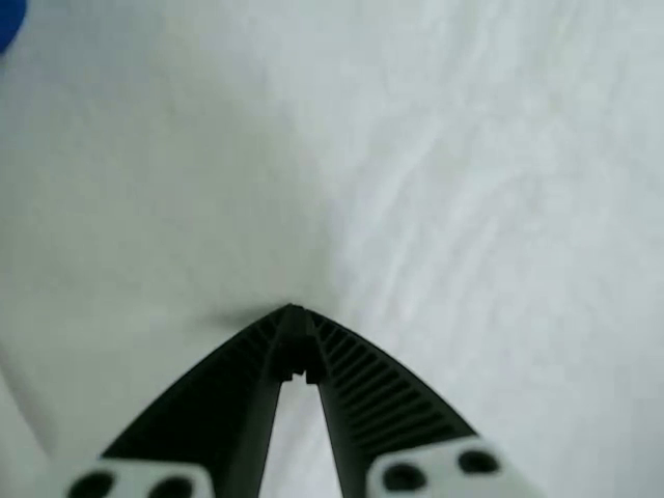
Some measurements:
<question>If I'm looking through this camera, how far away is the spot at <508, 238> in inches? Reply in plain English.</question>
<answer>Somewhere near 4.7 inches.</answer>
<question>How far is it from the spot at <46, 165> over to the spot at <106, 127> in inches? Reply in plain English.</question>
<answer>About 0.7 inches apart.</answer>
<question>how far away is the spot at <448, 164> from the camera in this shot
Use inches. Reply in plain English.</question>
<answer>Around 4.6 inches.</answer>
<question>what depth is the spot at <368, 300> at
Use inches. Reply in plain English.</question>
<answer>The depth is 4.9 inches.</answer>
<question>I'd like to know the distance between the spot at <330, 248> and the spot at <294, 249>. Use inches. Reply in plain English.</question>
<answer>My estimate is 0.4 inches.</answer>
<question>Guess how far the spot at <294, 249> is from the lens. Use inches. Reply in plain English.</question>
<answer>It's about 4.8 inches away.</answer>
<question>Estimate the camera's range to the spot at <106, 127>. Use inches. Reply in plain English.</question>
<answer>Around 4.5 inches.</answer>
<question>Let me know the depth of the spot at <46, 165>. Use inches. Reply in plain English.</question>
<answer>Roughly 4.6 inches.</answer>
